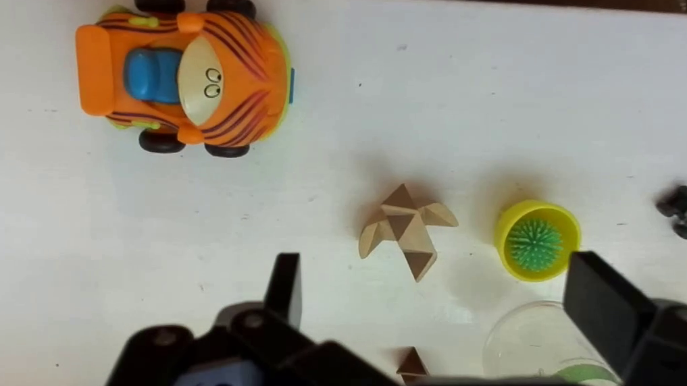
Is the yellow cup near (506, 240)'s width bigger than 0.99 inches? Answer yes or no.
yes
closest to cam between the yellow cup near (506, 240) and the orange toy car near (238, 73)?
orange toy car
